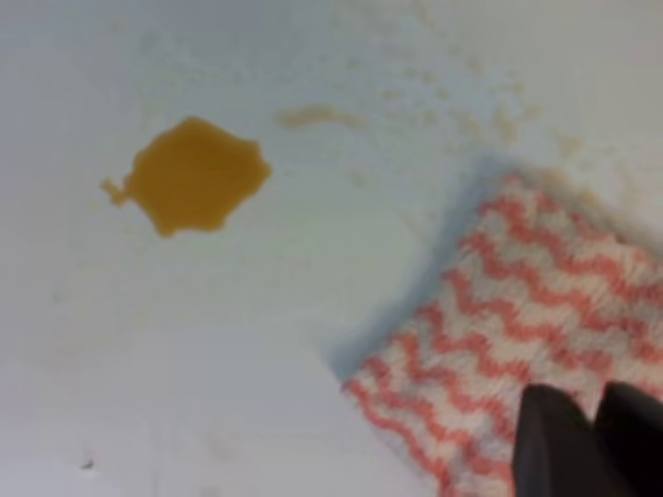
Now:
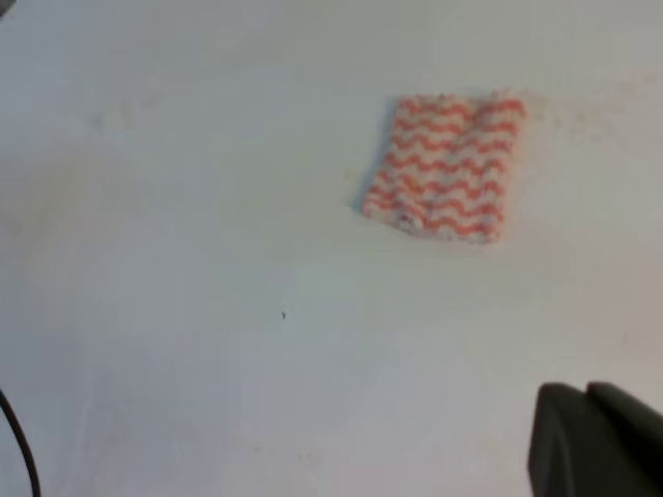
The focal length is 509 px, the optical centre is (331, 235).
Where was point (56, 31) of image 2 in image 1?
out of view
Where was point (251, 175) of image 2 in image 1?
[99, 262]
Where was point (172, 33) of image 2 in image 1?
out of view
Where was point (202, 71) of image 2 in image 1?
[43, 34]
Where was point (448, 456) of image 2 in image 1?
out of view
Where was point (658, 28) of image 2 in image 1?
out of view
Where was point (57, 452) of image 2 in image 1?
out of view
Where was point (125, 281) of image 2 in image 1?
out of view
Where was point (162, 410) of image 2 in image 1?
out of view
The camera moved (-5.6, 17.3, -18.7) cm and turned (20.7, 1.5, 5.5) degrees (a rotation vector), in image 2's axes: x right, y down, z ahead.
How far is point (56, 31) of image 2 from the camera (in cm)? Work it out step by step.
Match in image 1: out of view, so can't triangulate
Estimated depth ~ 59.1 cm
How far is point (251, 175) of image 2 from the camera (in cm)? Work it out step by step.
Match in image 1: (99, 262)
Lens distortion: small
Without the rotation = (99, 262) rotated by (-20.7, -1.5, -5.5) degrees = (72, 487)
Parallax in y = 487 - 175 = 312 px
Pixels from centre = 487 - 235 = 252 px
Depth = (focal length * move down - pixels from centre * move ahead) / parallax = (509 * 17.3 - 252 * (-18.7)) / 312 = (8805.7 - (-4712.4)) / 312 = 13518.1 / 312 = 43.3 cm
